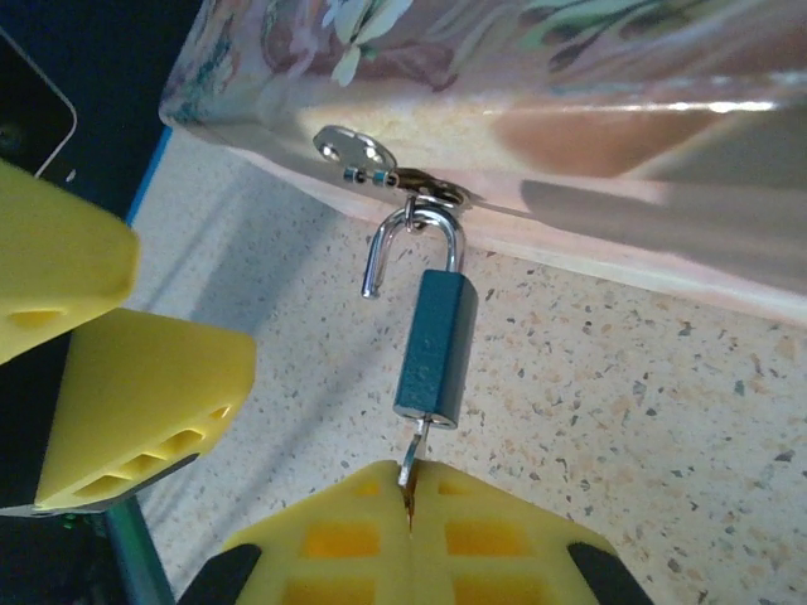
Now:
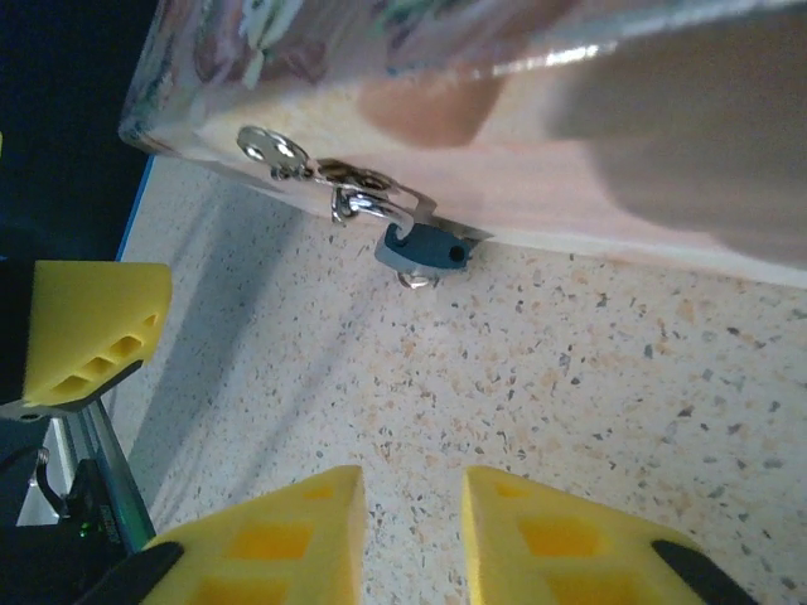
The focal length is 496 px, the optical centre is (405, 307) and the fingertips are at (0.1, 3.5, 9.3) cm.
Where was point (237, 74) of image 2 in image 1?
[323, 69]
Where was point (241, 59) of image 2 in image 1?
[326, 52]
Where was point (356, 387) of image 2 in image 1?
[391, 397]
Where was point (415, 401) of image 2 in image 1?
[460, 417]
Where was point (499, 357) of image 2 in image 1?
[562, 379]
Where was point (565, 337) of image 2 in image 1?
[640, 364]
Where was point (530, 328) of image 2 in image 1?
[599, 351]
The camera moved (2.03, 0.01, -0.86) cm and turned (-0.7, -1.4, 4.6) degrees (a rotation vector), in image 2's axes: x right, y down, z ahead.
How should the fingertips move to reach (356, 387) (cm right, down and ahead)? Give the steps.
Same point in image 1: (391, 397)
Lens distortion: small
Without the rotation = (391, 397) rotated by (0.7, 1.4, -4.6) degrees = (410, 391)
Parallax in x = 410 - 356 = 54 px
Pixels from centre = 410 - 405 = 5 px
Depth = (focal length * move right - pixels from centre * move ahead) / parallax = (496 * 2.03 - 5 * (-0.86)) / 54 = (1006.88 - (-4.3)) / 54 = 1011.18 / 54 = 18.7 cm
Right of the camera = (x - centre x) * depth / focal length = (356 - 405) * 18.7 / 496 = -1.8 cm
Down from the camera = (y - centre y) * depth / focal length = (387 - 307) * 18.7 / 496 = 3.0 cm
Offset = (right, down, depth) - fingertips = (-1.8, 3.0, 18.7) - (0.1, 3.5, 9.3) = (-1.9, -0.5, 9.4) cm
Between the fingers? no
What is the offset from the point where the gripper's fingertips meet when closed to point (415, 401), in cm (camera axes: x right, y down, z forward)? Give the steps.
Same point in image 1: (460, 417)
Lens distortion: small
Without the rotation = (460, 417) rotated by (0.7, 1.4, -4.6) degrees = (481, 406)
Parallax in x = 481 - 415 = 66 px
Pixels from centre = 481 - 405 = 76 px
Depth = (focal length * move right - pixels from centre * move ahead) / parallax = (496 * 2.03 - 76 * (-0.86)) / 66 = (1006.88 - (-65.36)) / 66 = 1072.24 / 66 = 16.2 cm
Right of the camera = (x - centre x) * depth / focal length = (415 - 405) * 16.2 / 496 = 0.3 cm
Down from the camera = (y - centre y) * depth / focal length = (401 - 307) * 16.2 / 496 = 3.1 cm
Offset = (right, down, depth) - fingertips = (0.3, 3.1, 16.2) - (0.1, 3.5, 9.3) = (0.2, -0.4, 6.9) cm
Between the fingers? no
